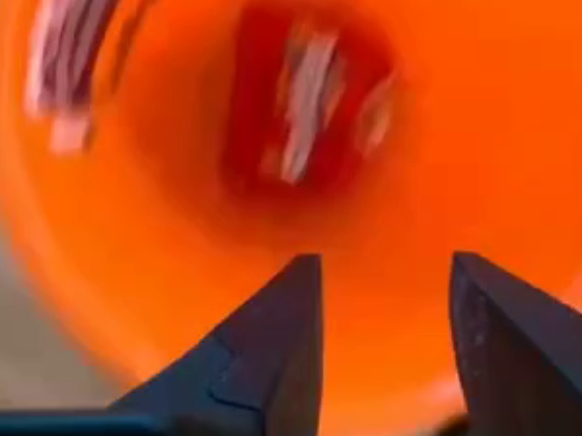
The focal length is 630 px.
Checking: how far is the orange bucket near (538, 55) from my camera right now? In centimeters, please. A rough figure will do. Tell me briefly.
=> About 19 centimetres.
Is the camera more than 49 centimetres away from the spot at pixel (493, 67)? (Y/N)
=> N
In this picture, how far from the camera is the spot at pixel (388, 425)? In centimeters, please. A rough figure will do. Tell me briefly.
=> 16 centimetres from the camera.
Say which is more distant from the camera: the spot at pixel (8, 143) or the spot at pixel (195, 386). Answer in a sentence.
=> I'd go with the spot at pixel (8, 143).
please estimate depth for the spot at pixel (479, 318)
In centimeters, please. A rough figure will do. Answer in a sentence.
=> It's 9 centimetres away.
